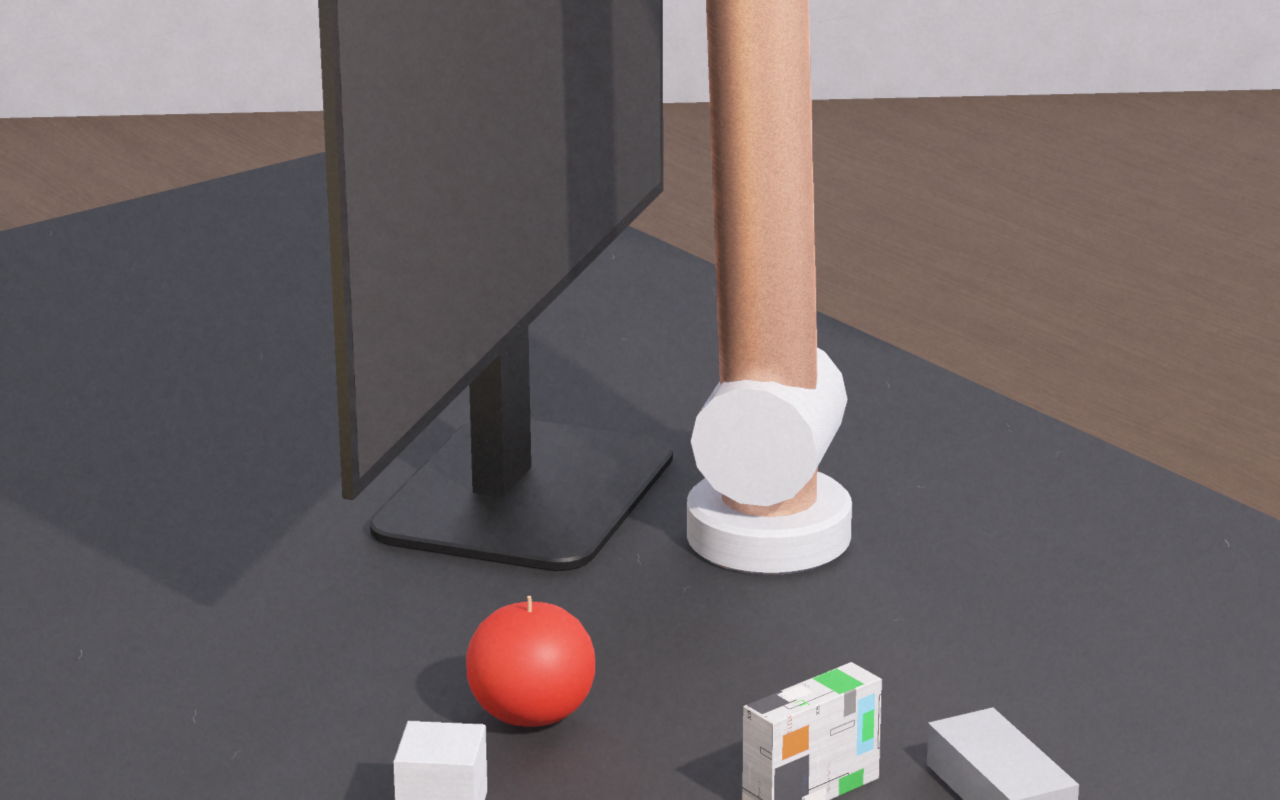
Find the depth of the cube at (x=441, y=762). Answer in m. Round it. 1.9 m
i need the depth for the monitor at (x=475, y=247)
Answer in m. Round it. 2.1 m
Quick one: depth of the box at (x=813, y=737)? Answer in m. Round it. 1.9 m
Where along the depth axis is pixel (x=516, y=391), counting from the camera? Answer in m. Round it. 2.3 m
